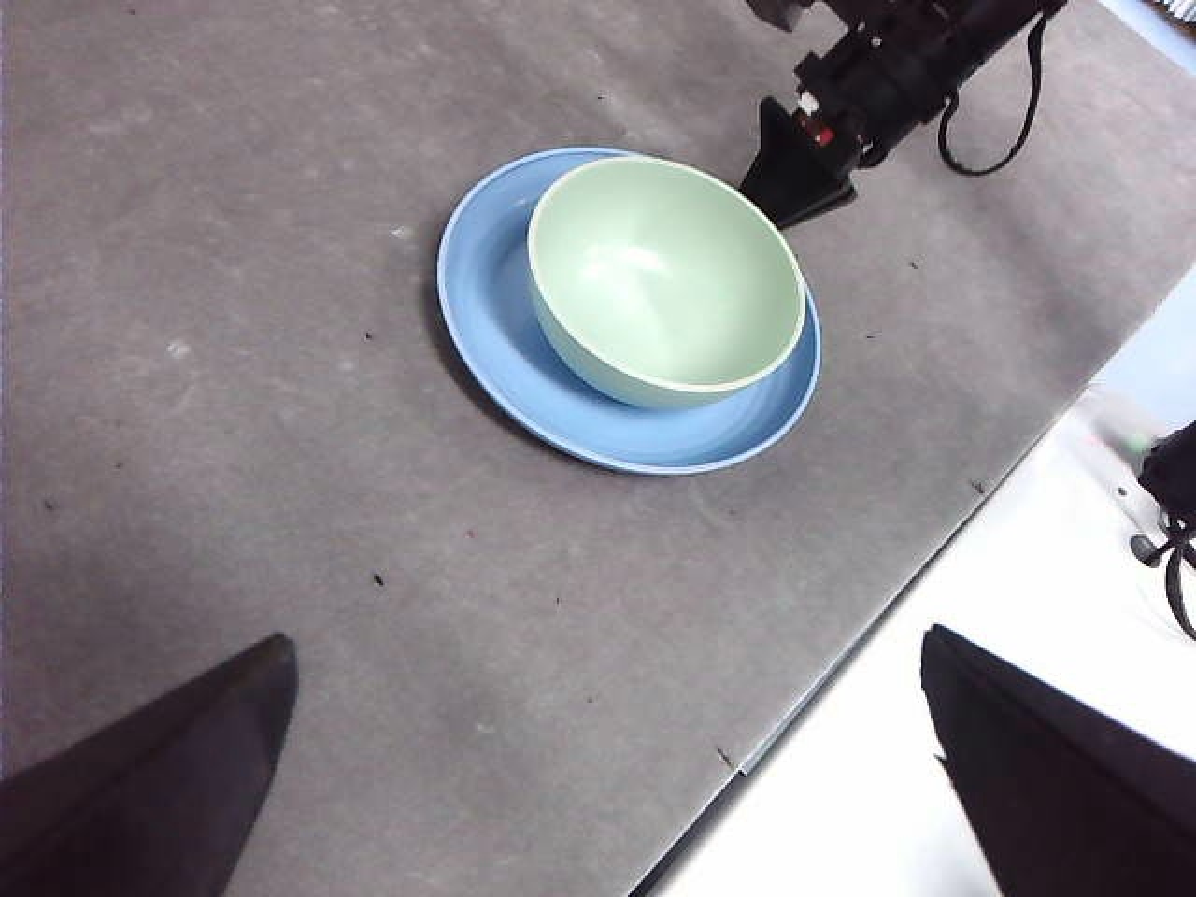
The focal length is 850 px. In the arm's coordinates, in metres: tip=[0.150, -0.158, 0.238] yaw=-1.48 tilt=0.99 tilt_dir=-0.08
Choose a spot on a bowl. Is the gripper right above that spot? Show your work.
Bowl: at (664, 281)
Going straight down, the gripper lands at: (461, 882)
Offset right in the picture ≈ 0.080 m
Offset up in the picture ≈ 0.293 m
Picture right, in the arm's axes = (cos(yaw), sin(yaw)) = (cos(-1.48), sin(-1.48)) = (0.091, -0.996)
Picture up, in the arm's axes = (-sin(yaw), cos(yaw)) = (0.996, 0.091)
Move = offset right · picture right + offset up · picture up = 0.080 · (0.091, -0.996) + 0.293 · (0.996, 0.091) = (0.299, -0.053) m
Target = tip + move = (0.150, -0.158) + (0.299, -0.053) = (0.449, -0.211) m
Distance to move = √(0.299² + (-0.053)²) = 0.304 m
Lined up (within 0.02 m)? 0.304 ≥ 0.02, so no
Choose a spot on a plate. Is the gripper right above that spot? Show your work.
Plate: at (490, 311)
Going straight down, the gripper lands at: (461, 882)
Offset right in the picture ≈ -0.012 m (measured in the arm's xy plane; from this camera angle, the point appears right of the landing spot)
Offset up in the picture ≈ 0.252 m
Picture right, in the arm's axes = (cos(yaw), sin(yaw)) = (cos(-1.48), sin(-1.48)) = (0.091, -0.996)
Picture up, in the arm's axes = (-sin(yaw), cos(yaw)) = (0.996, 0.091)
Move = offset right · picture right + offset up · picture up = -0.012 · (0.091, -0.996) + 0.252 · (0.996, 0.091) = (0.250, 0.035) m
Target = tip + move = (0.150, -0.158) + (0.250, 0.035) = (0.400, -0.123) m
Distance to move = √(0.250² + 0.035²) = 0.252 m
Lined up (within 0.02 m)? 0.252 ≥ 0.02, so no
